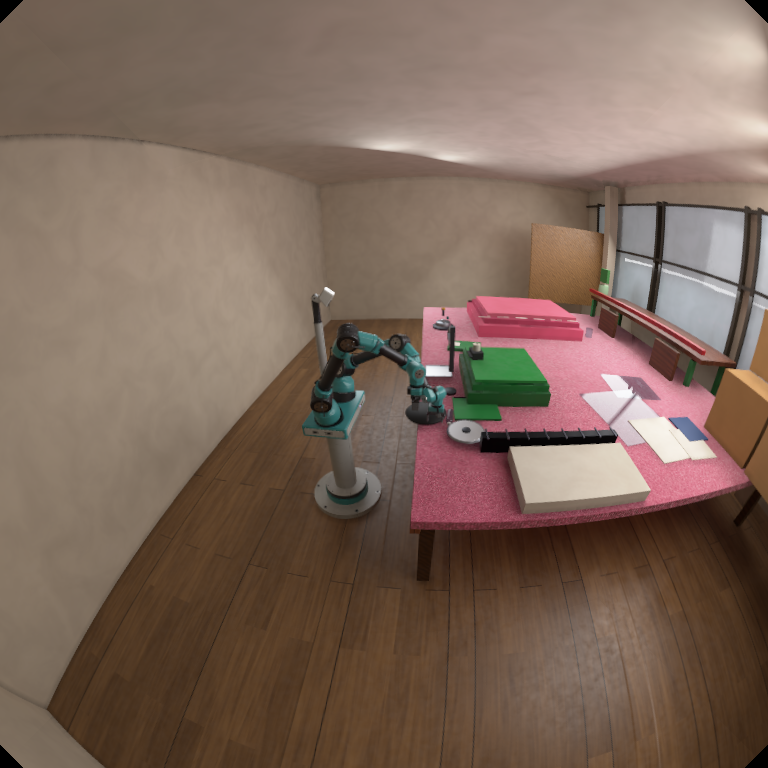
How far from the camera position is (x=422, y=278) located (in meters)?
6.362

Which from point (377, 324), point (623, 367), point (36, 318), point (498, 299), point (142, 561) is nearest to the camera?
point (36, 318)

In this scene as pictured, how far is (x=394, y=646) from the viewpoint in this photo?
4.357 feet

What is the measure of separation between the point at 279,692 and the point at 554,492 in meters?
1.775

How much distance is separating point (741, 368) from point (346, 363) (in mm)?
4075

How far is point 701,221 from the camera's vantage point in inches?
82.47

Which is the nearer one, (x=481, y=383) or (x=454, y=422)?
(x=454, y=422)

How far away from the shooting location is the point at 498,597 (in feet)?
5.054

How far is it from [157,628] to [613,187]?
7.688 metres

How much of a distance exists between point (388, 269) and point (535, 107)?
15.875 feet

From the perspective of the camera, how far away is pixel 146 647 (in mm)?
1086

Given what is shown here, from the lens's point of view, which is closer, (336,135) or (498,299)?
(336,135)

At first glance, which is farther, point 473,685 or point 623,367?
point 623,367

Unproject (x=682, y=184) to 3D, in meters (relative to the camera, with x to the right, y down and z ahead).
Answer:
(3.977, -2.658, 2.252)

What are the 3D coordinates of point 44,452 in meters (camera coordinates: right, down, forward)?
(-2.051, 0.414, 1.089)

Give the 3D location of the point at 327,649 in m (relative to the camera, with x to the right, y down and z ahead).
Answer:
(-0.314, 1.473, 1.310)

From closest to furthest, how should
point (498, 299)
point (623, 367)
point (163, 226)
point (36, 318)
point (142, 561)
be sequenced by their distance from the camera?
point (36, 318)
point (142, 561)
point (163, 226)
point (623, 367)
point (498, 299)

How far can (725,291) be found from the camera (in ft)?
6.431

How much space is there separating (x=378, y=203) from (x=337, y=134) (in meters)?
3.321

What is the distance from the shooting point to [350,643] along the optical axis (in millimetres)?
1349

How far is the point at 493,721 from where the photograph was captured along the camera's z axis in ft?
2.796

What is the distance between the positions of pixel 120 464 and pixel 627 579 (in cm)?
369.3

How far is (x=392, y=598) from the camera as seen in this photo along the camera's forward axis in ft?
5.300
